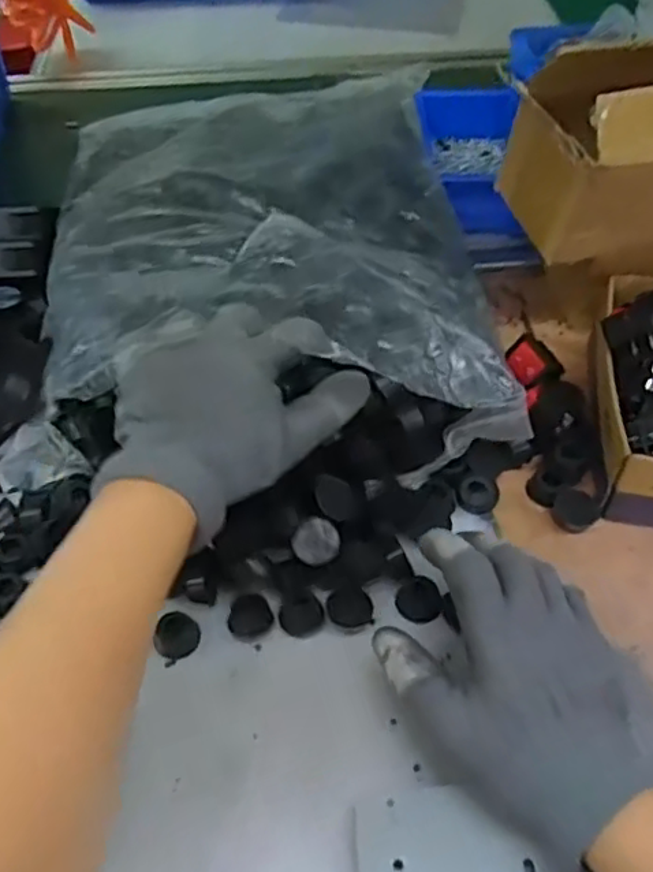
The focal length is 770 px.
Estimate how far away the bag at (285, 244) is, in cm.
53.9
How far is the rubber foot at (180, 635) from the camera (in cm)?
41.0
